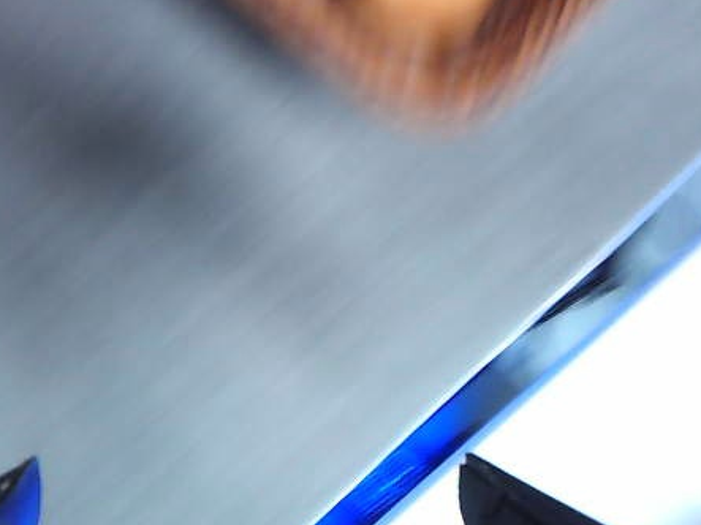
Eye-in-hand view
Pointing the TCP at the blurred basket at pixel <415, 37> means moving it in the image up.
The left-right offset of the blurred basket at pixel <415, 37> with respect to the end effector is 2.8 inches right.
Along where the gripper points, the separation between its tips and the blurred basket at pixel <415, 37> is 8.7 inches.
